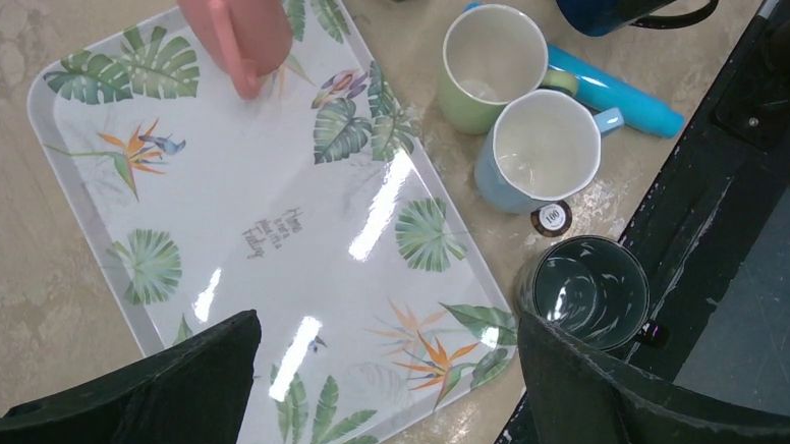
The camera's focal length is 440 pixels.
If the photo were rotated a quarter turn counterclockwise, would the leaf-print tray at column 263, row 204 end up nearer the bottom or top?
bottom
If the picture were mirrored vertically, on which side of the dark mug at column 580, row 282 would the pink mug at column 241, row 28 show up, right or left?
left
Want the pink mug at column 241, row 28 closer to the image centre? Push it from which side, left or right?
left
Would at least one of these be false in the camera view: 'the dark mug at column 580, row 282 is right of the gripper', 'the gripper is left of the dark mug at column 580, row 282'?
no
